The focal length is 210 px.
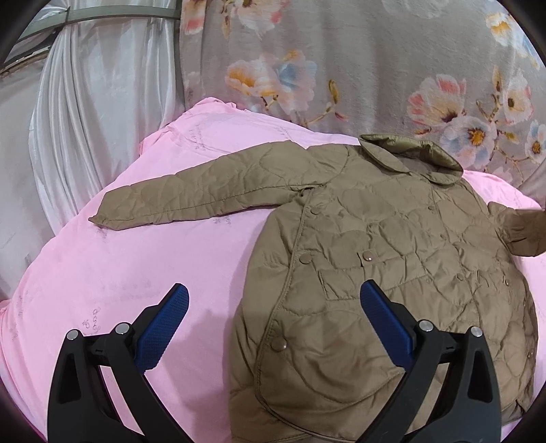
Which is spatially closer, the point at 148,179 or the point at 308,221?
the point at 308,221

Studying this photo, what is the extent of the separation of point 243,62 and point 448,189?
2.089 ft

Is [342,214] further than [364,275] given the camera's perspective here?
Yes

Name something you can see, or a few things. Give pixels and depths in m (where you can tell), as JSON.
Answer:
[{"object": "curtain", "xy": [96, 102]}, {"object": "flowered blanket", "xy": [358, 61], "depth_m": 0.381}, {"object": "bedsheet", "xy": [119, 273], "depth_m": 0.218}, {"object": "jacket", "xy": [392, 273], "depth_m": 0.203}]

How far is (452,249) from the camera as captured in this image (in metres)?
0.222

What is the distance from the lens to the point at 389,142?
0.405 meters

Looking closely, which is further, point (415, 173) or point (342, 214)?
point (415, 173)

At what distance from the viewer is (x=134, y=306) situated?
18.6 cm

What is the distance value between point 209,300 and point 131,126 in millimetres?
463

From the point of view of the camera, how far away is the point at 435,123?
0.410 m

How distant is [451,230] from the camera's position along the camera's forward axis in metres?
0.263

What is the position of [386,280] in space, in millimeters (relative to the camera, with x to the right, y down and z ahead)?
(124, 64, 198)

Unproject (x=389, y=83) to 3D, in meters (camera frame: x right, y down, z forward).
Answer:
(0.300, -0.354, 0.393)

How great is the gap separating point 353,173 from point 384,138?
0.145 m

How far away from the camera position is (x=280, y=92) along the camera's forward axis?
20.89 inches

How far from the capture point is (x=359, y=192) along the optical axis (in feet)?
1.053

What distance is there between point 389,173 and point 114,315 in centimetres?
51.6

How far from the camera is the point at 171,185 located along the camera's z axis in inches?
13.87
